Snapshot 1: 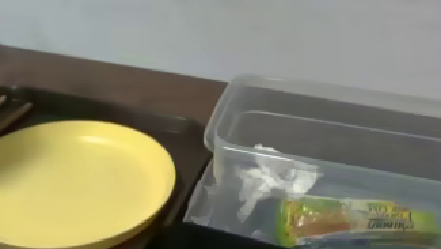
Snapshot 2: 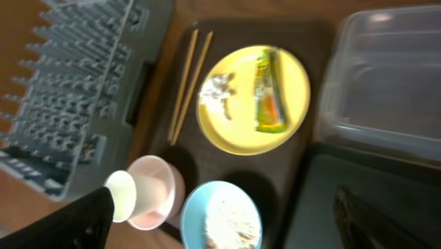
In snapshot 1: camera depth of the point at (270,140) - 398 mm.
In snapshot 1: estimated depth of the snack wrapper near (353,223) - 344 mm.
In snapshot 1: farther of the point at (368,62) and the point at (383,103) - The point at (368,62).
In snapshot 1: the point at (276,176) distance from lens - 364 mm.
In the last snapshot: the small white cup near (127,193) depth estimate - 337 mm.
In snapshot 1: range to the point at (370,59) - 571 mm.
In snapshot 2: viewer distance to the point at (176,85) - 461 mm.
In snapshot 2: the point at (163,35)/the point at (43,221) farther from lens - The point at (163,35).
